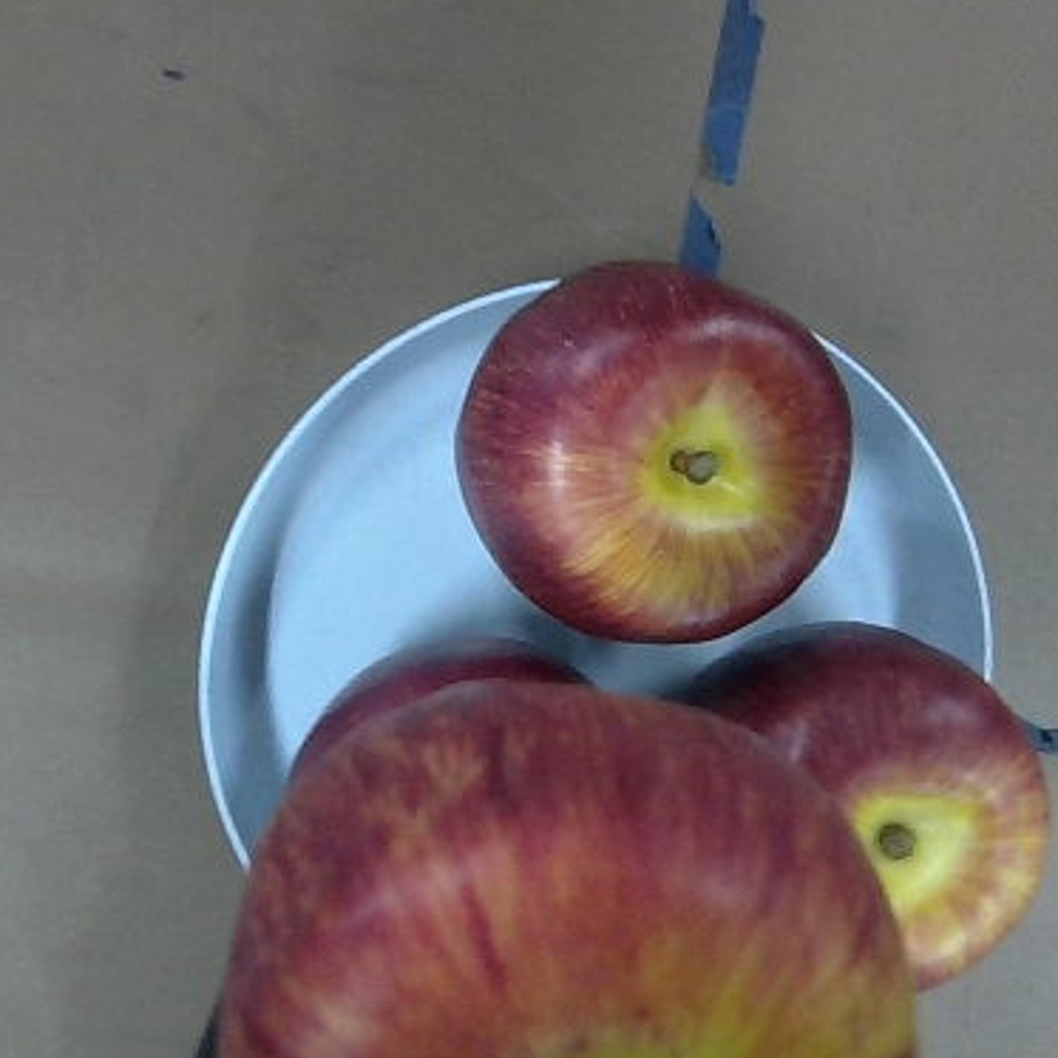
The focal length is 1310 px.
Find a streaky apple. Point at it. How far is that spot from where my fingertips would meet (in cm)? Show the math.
Where the fingertips would meet: pixel (523, 1034), depth ≈ 16.0 cm
Streaky apple: pixel (571, 968), depth ≈ 11.2 cm
Forward = object depth - fingertip depth = 11.2 - 16.0 = -4.8 cm
Right of the fingertips ≈ 0.1 cm
Down from the fingertips ≈ -2.4 cm
Total distance = √(forward² + right² + down²) = √((-4.8)² + 0.1² + (-2.4)²) = 5.4 cm
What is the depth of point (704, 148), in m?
0.307
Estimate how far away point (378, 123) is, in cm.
30.1
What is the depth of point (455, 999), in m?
0.111
